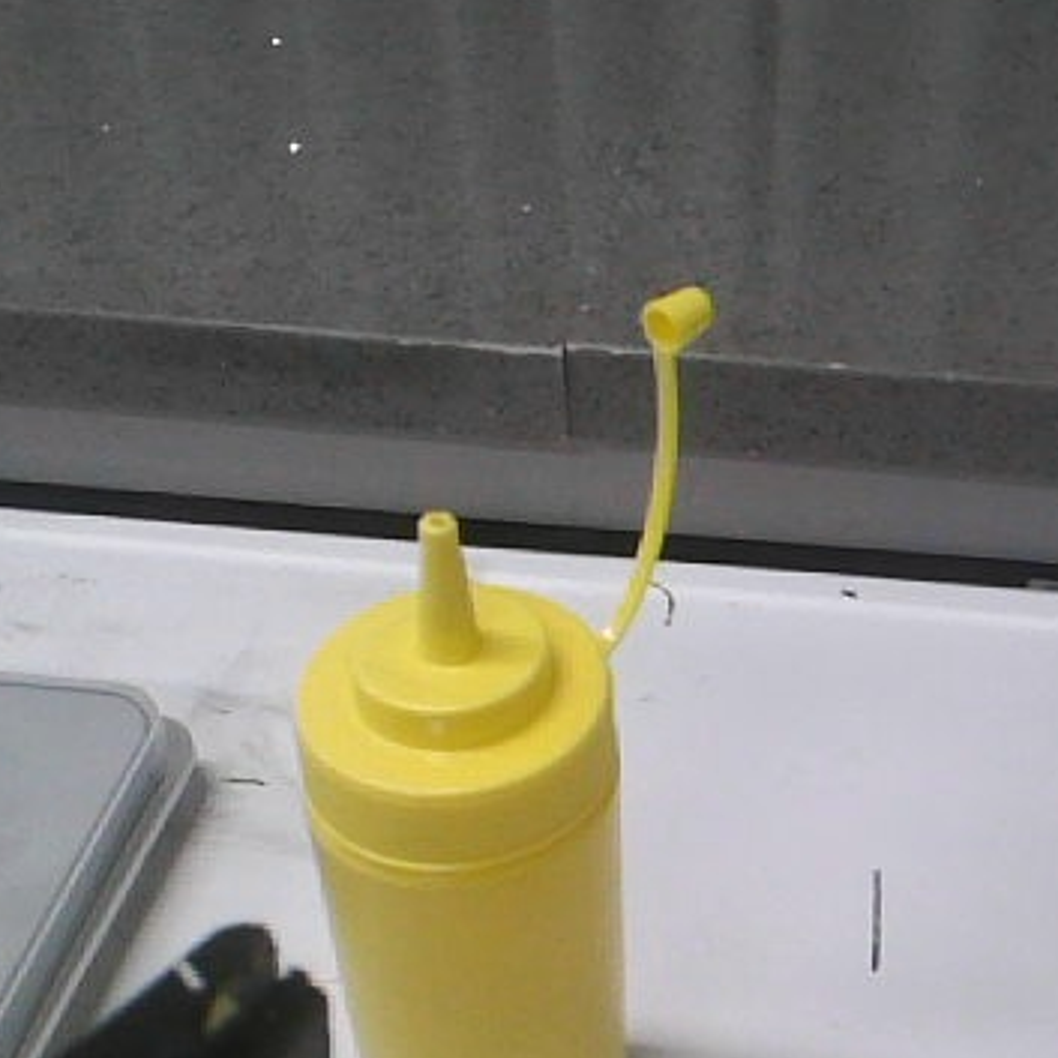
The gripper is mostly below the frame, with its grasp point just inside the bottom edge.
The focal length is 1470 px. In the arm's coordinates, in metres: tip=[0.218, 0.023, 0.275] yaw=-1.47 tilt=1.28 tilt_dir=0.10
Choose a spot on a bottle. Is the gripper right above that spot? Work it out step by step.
Bottle: at (457, 708)
Spot straight below the gripper: below the picture
Offset right in the picture ≈ -0.050 m
Offset up in the picture ≈ 0.126 m
Picture right, in the arm's axes = (cos(yaw), sin(yaw)) = (cos(-1.47), sin(-1.47)) = (0.101, -0.995)
Picture up, in the arm's axes = (-sin(yaw), cos(yaw)) = (0.995, 0.101)
Move = offset right * picture right + offset up * picture up = -0.050 * (0.101, -0.995) + 0.126 * (0.995, 0.101) = (0.120, 0.062) m
Target = tip + move = (0.218, 0.023) + (0.120, 0.062) = (0.338, 0.085) m
Length of the move = sqrt(0.120^2 + 0.062^2) = 0.135 m
Lined up (within 0.02 m)? 0.135 >= 0.02, so no
